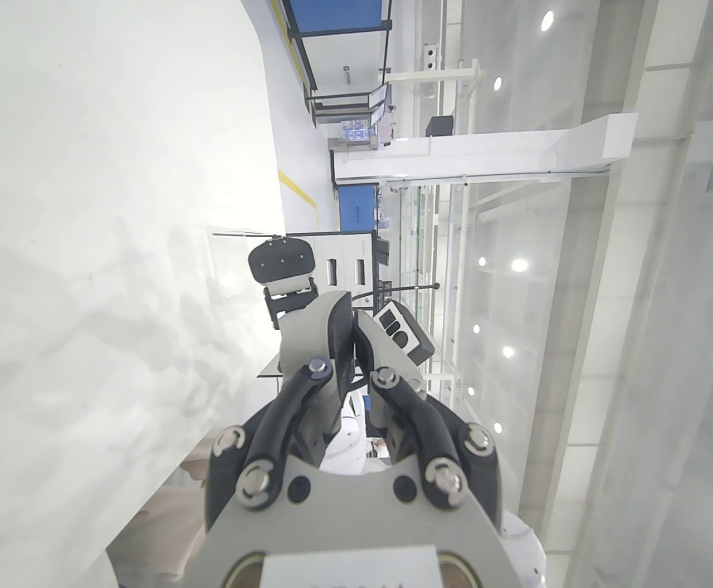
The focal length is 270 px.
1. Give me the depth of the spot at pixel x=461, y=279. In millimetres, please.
4598 mm
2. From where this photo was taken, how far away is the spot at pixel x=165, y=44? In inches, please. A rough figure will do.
9 in
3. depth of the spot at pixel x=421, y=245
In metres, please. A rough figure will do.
4.84 m
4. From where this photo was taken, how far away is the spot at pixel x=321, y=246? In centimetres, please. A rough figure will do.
109 cm
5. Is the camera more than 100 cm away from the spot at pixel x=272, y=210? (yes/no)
no
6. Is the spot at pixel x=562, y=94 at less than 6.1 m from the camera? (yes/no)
yes
